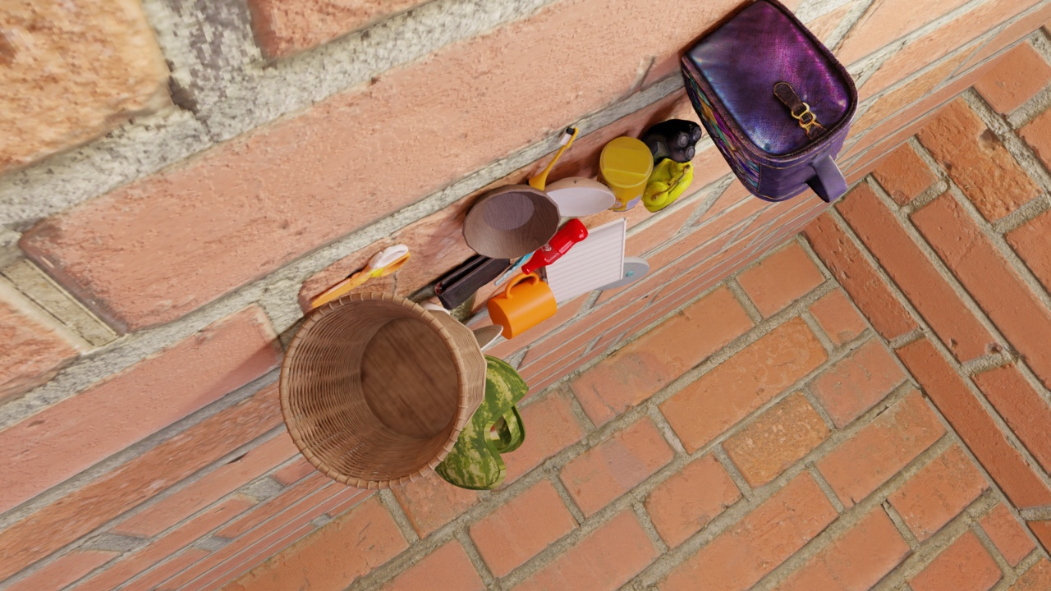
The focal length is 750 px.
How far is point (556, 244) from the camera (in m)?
1.154
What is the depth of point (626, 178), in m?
0.955
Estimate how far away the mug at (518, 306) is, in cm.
129.8
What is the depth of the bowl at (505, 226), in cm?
88.7
